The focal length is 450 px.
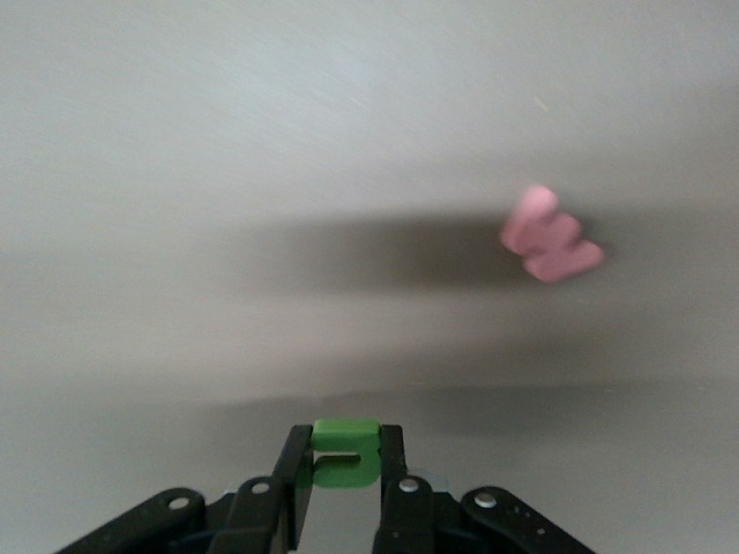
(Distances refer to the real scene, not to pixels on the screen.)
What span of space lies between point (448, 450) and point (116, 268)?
0.526 ft

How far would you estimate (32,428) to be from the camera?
202 millimetres

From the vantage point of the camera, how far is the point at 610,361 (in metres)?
0.183

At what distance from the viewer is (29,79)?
0.536 feet

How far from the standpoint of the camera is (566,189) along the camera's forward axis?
16.6cm

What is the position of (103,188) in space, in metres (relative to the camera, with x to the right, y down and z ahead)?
(-0.105, -0.036, 0.173)

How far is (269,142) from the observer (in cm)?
16.6

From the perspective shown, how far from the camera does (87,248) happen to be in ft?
0.588

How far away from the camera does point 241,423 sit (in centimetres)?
19.7

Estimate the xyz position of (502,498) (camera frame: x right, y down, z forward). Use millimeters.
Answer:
(32, 53, 109)

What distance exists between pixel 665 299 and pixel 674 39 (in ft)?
0.308

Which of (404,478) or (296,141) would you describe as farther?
(296,141)

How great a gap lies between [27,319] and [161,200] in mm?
81

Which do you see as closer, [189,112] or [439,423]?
[189,112]

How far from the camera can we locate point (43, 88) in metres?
0.164

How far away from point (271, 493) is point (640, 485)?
6.74 inches

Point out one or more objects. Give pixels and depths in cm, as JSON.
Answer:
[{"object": "green letter", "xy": [343, 447], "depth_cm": 15.0}]

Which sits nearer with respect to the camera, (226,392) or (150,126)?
(150,126)
